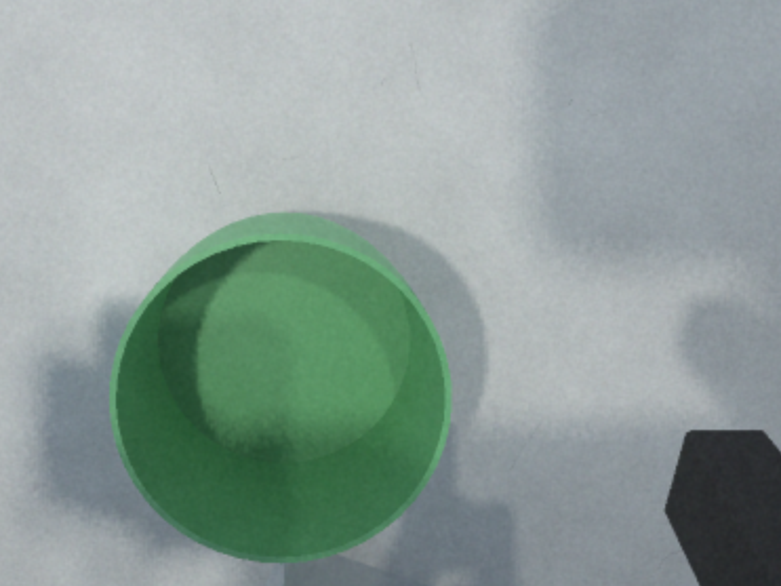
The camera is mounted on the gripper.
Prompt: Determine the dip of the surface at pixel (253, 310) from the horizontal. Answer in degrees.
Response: 0 deg

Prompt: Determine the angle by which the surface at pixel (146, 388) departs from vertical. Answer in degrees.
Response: 2 deg

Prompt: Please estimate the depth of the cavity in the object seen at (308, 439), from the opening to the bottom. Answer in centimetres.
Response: 4.0 centimetres

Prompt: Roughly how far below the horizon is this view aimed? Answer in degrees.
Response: 76 deg

